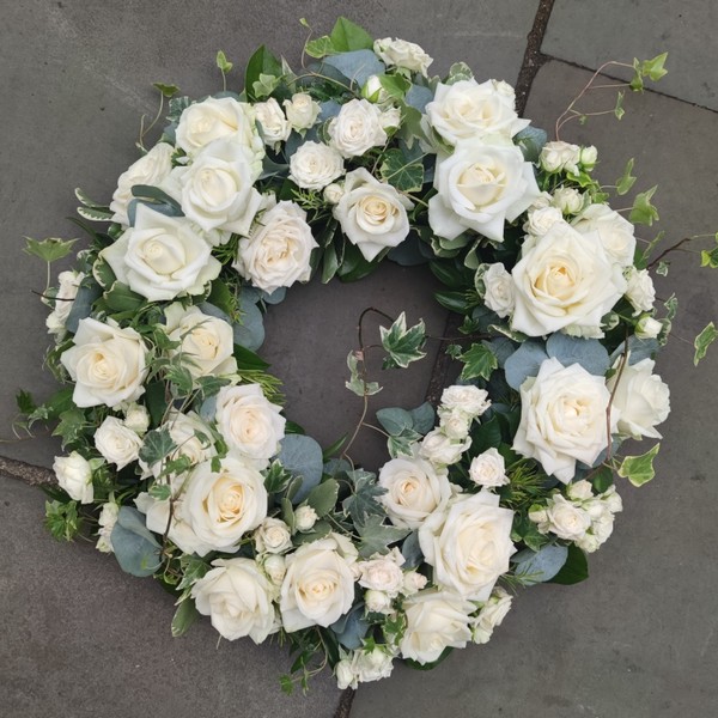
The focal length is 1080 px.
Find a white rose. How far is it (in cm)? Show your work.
Pixel: (563, 418)
Opposite edges: (557, 478), (569, 366)
Size in pixels = √((569 - 557)² + (478 - 366)²) = 113 px
True size ≈ 8.4 cm
Distance = focal length × true size / size in pixels = 1080 × 8.4 / 113 = 80.3 cm
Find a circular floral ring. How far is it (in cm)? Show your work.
Pixel: (220, 401)
Opposite edges: (182, 631), (512, 90)
Size in pixels = √((512 - 182)² + (631 - 90)²) = 634 px
True size ≈ 48.6 cm
Distance = focal length × true size / size in pixels = 1080 × 48.6 / 634 = 82.8 cm
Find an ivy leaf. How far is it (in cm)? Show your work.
Pixel: (402, 342)
Opposite edges: (391, 367), (419, 320)
Size in pixels = √((419 - 391)² + (367 - 320)²) = 55 px
True size ≈ 4.2 cm
Distance = focal length × true size / size in pixels = 1080 × 4.2 / 55 = 82.5 cm
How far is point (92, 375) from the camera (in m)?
0.795
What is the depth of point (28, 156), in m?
0.924
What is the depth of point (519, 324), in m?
0.820
